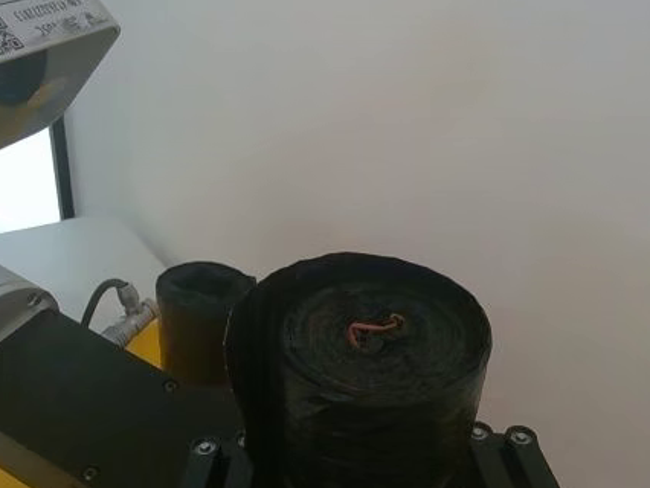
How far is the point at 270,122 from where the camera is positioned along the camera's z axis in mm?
401

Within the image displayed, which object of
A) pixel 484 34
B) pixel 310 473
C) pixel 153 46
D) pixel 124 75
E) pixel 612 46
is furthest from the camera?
pixel 124 75

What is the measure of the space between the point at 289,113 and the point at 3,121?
0.872 ft

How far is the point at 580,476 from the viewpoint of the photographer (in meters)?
0.255

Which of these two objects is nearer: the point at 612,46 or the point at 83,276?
the point at 612,46

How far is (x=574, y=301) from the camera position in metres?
0.241

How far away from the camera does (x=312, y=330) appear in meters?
0.118

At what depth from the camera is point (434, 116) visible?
0.285m

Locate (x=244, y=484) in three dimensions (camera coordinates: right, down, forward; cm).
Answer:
(-1.8, 5.5, 13.4)

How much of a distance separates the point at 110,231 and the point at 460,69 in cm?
47.5

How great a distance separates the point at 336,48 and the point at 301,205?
10.3cm

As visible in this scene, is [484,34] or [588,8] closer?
[588,8]

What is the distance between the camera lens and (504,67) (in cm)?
25.0

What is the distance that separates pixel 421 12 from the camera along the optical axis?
0.281 metres

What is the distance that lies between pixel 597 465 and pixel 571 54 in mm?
169

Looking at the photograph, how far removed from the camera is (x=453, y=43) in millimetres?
269

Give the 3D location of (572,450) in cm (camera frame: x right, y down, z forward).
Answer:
(10.9, 9.1, 25.7)

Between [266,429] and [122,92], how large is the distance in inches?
21.67

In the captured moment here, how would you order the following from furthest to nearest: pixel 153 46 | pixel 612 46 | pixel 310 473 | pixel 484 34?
pixel 153 46 > pixel 484 34 > pixel 612 46 > pixel 310 473

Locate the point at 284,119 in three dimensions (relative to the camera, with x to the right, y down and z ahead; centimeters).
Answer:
(-2.5, -7.9, 38.7)

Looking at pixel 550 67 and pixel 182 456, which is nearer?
pixel 182 456

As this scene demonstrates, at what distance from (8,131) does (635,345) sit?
0.217 m

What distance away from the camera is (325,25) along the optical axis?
33.8cm
